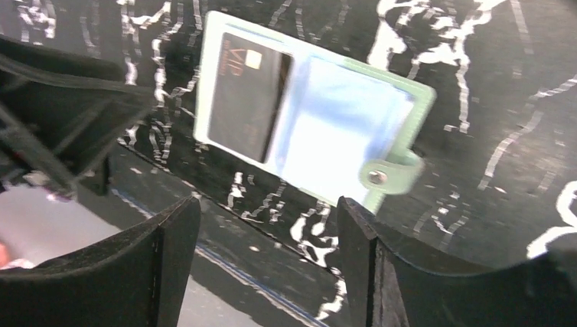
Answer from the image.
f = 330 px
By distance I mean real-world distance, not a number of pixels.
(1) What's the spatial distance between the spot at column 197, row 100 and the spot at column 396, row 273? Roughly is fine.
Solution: 24 cm
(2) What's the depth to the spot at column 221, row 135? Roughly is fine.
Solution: 26 cm
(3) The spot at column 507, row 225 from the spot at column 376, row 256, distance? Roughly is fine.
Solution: 17 cm
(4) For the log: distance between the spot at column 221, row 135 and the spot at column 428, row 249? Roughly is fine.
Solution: 20 cm
